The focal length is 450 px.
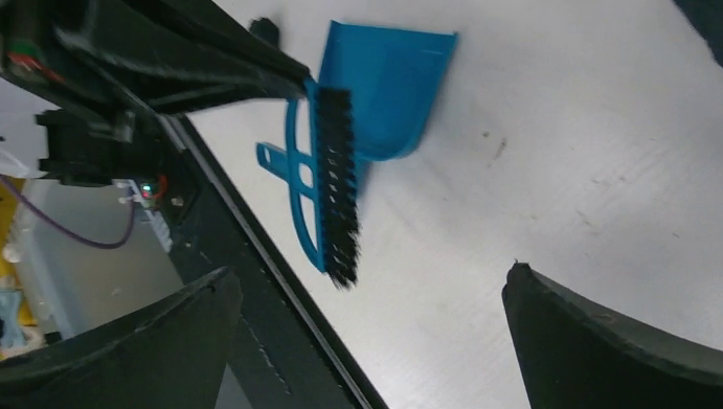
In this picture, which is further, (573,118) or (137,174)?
(137,174)

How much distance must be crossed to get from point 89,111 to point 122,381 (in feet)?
0.513

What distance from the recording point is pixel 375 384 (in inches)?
16.14

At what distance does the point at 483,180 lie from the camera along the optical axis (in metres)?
0.347

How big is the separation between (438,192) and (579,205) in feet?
0.353

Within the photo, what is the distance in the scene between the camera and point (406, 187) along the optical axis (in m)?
0.388

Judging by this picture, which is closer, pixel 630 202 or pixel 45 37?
pixel 45 37

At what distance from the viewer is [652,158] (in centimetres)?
28.1

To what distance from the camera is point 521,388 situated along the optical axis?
0.332m

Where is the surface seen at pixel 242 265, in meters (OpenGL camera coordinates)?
(-0.138, -0.069, -0.519)

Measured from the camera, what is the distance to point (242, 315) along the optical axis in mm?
517

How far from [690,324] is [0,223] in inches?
113.24

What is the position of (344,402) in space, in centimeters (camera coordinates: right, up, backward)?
(-1.7, -19.4, -43.5)

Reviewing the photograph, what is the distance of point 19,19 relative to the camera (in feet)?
0.481

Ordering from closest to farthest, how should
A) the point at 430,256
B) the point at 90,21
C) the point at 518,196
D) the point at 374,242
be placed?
the point at 90,21 < the point at 518,196 < the point at 430,256 < the point at 374,242

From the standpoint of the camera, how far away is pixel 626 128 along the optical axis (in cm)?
29.0

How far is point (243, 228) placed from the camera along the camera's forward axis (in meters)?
0.525

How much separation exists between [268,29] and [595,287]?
38.2 centimetres

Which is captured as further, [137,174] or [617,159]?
[137,174]

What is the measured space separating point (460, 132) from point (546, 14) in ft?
0.333

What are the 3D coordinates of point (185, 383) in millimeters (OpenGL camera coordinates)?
(-42, -42, -105)

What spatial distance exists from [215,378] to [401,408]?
308 mm

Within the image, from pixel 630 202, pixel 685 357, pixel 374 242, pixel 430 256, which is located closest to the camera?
pixel 685 357
